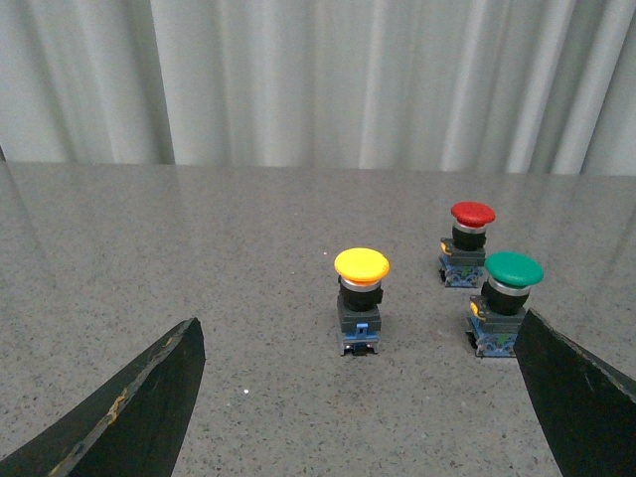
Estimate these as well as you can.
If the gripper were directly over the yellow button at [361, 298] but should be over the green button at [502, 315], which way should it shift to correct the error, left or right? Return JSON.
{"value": "right"}
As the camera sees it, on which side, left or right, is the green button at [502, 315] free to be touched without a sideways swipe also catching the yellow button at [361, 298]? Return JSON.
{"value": "right"}
